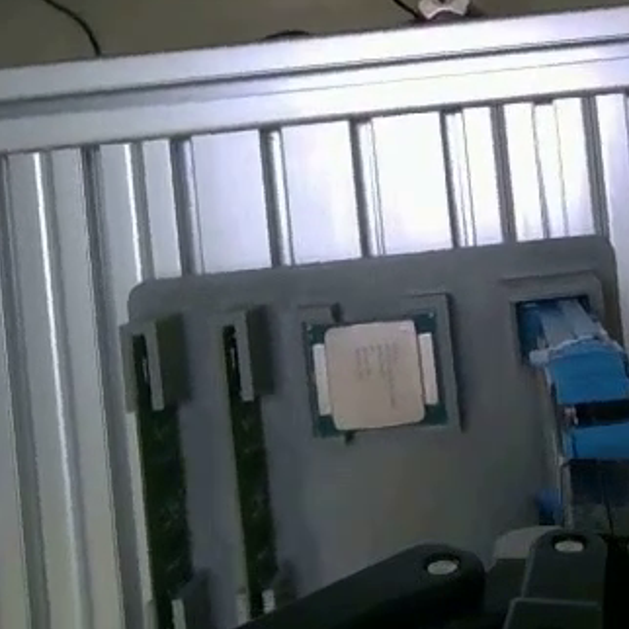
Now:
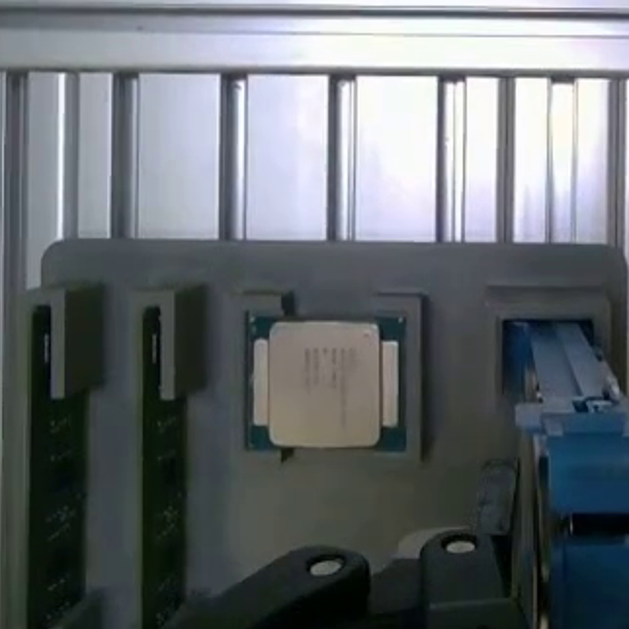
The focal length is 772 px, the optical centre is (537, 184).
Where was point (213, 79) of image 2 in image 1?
[252, 134]
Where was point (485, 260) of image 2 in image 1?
[495, 258]
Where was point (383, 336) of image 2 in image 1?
[419, 330]
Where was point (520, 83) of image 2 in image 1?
[508, 108]
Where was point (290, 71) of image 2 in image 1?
[314, 120]
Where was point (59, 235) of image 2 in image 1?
[139, 278]
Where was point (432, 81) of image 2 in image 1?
[434, 115]
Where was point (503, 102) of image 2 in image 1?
[495, 126]
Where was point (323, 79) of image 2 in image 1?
[343, 123]
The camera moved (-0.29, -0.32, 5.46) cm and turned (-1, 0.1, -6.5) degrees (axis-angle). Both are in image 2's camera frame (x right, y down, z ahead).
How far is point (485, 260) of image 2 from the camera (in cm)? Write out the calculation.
Same point in image 1: (495, 258)
Lens distortion: small
With the camera's turn undone = (495, 258) rotated by (1, -0.1, 6.5) degrees = (486, 239)
Disparity in y = 239 - 260 = -21 px
Pixels from centre = 239 - 184 = 55 px
Depth = (focal length * move down - pixels from centre * move ahead) / disparity = (772 * (-0.32) - 55 * 5.46) / (-21) = (-247.04 - 300.3) / (-21) = -547.34 / (-21) = 26.1 cm
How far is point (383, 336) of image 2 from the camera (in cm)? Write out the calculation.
Same point in image 1: (419, 330)
Lens distortion: small
With the camera's turn undone = (419, 330) rotated by (1, -0.1, 6.5) degrees = (403, 302)
Disparity in y = 302 - 336 = -34 px
Pixels from centre = 302 - 184 = 118 px
Depth = (focal length * move down - pixels from centre * move ahead) / disparity = (772 * (-0.32) - 118 * 5.46) / (-34) = (-247.04 - 644.28) / (-34) = -891.32 / (-34) = 26.2 cm
